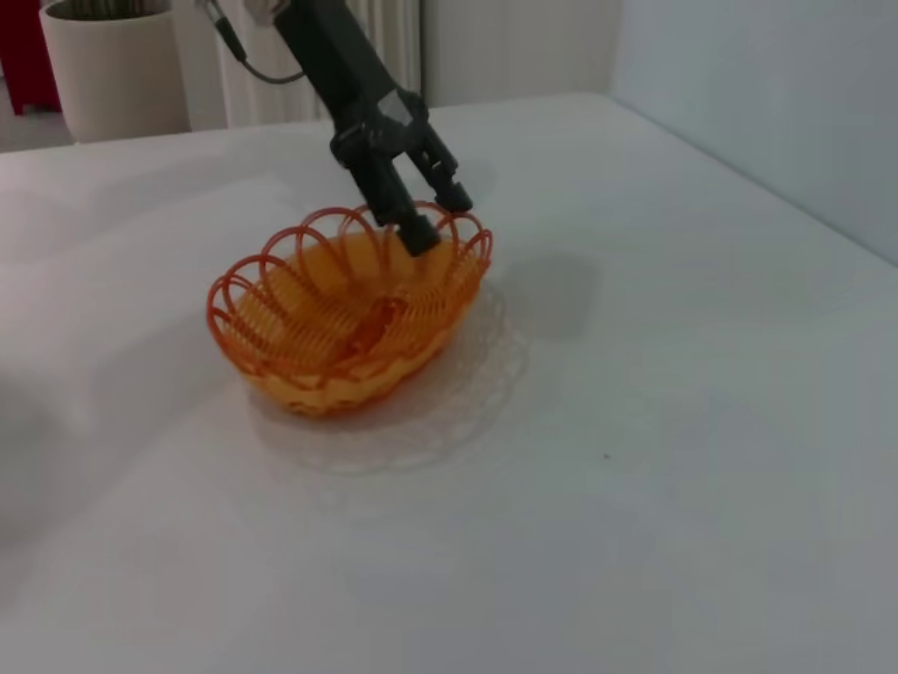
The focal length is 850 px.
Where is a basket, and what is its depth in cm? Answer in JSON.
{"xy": [326, 319], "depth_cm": 45.6}
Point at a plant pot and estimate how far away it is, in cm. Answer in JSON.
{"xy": [117, 69], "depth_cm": 172.9}
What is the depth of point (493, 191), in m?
0.626
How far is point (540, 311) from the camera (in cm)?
48.2
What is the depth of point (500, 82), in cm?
140.7
